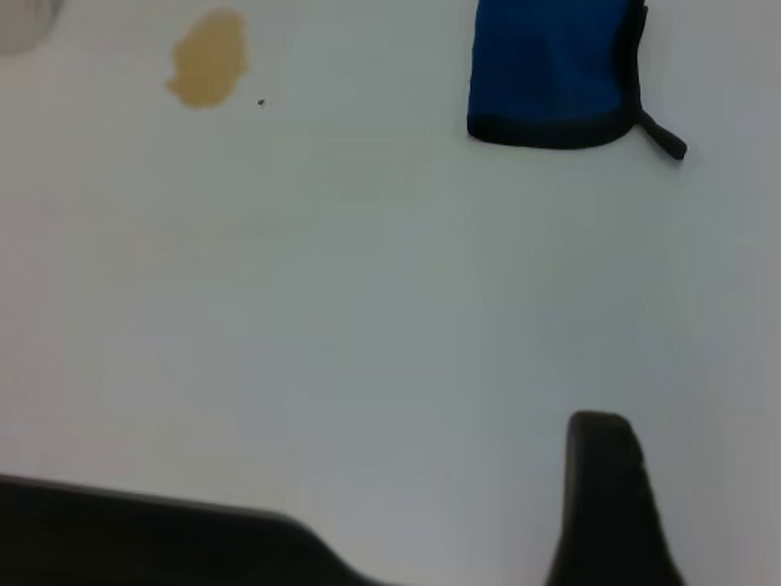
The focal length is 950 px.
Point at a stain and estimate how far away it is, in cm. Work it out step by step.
Pixel: (211, 58)
Edge pixels: (178, 97), (245, 24)
Size in the image = sqrt((245 - 178)^2 + (97 - 24)^2) = 99 px
Physical size: about 6.7 cm
Depth = focal length * physical size / size in the image = 950 * 6.7 / 99 = 64.3 cm
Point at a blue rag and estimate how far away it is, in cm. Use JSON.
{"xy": [555, 85], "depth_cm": 57.9}
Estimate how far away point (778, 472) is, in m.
0.47
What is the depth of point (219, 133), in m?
0.58
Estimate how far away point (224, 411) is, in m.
0.49
